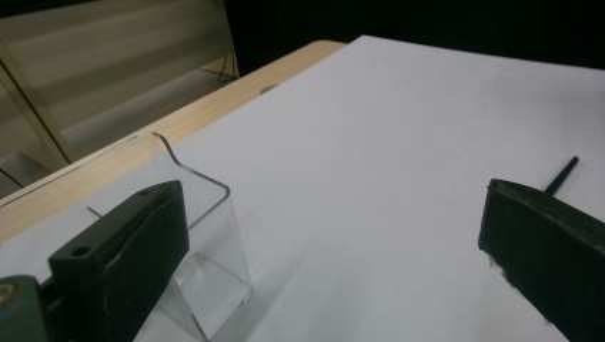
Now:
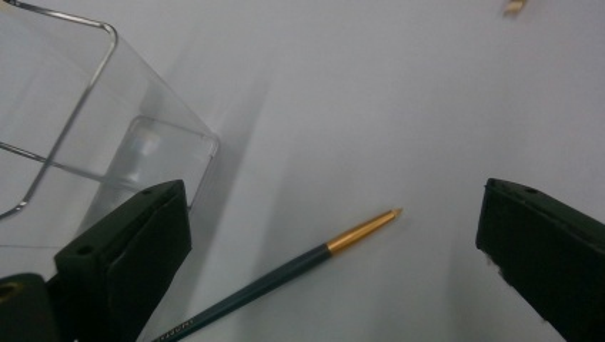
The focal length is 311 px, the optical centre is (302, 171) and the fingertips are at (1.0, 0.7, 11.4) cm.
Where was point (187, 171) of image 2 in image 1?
[219, 306]
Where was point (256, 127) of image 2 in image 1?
[287, 285]
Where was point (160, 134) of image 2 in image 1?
[206, 272]
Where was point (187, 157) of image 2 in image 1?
[223, 294]
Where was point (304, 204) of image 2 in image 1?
out of view
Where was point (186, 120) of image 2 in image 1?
[235, 263]
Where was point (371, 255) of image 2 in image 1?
out of view
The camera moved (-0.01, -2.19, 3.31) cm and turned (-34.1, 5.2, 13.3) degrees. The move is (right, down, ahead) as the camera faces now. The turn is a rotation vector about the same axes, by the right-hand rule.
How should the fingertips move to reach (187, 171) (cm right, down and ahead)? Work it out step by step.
Same point in image 1: (219, 306)
Lens distortion: small
With the camera's turn undone = (219, 306) rotated by (34.1, -5.2, -13.3) degrees = (206, 133)
Shift in y = 133 - 171 = -38 px
Pixels from centre = 133 - 171 = -38 px
Depth = (focal length * move down - pixels from centre * move ahead) / shift = (311 * (-2.19) - (-38) * 3.31) / (-38) = (-681.09 - (-125.78)) / (-38) = -555.31 / (-38) = 14.6 cm
Right of the camera = (x - centre x) * depth / focal length = (187 - 302) * 14.6 / 311 = -5.4 cm
Down from the camera = (y - centre y) * depth / focal length = (171 - 171) * 14.6 / 311 = 0.0 cm
From the fingertips = (right, down, depth) - fingertips = (-5.4, 0.0, 14.6) - (1.0, 0.7, 11.4) = (-6.4, -0.7, 3.2) cm
Between the fingers? no
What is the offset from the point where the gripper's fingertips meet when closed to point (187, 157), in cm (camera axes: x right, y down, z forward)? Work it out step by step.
Same point in image 1: (223, 294)
Lens distortion: small
With the camera's turn undone = (223, 294) rotated by (34.1, -5.2, -13.3) degrees = (206, 122)
Shift in y = 122 - 157 = -35 px
Pixels from centre = 122 - 171 = -49 px
Depth = (focal length * move down - pixels from centre * move ahead) / shift = (311 * (-2.19) - (-49) * 3.31) / (-35) = (-681.09 - (-162.19)) / (-35) = -518.9 / (-35) = 14.8 cm
Right of the camera = (x - centre x) * depth / focal length = (187 - 302) * 14.8 / 311 = -5.5 cm
Down from the camera = (y - centre y) * depth / focal length = (157 - 171) * 14.8 / 311 = -0.7 cm
From the fingertips = (right, down, depth) - fingertips = (-5.5, -0.7, 14.8) - (1.0, 0.7, 11.4) = (-6.5, -1.4, 3.4) cm
Between the fingers? no
